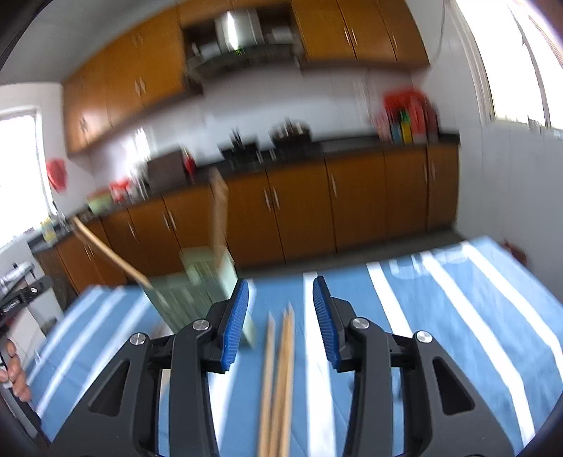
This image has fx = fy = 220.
<question>What's the depth to the cloth at column 440, row 316?</question>
<answer>26.4 centimeters</answer>
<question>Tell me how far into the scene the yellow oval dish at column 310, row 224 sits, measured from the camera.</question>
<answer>Not in view</answer>
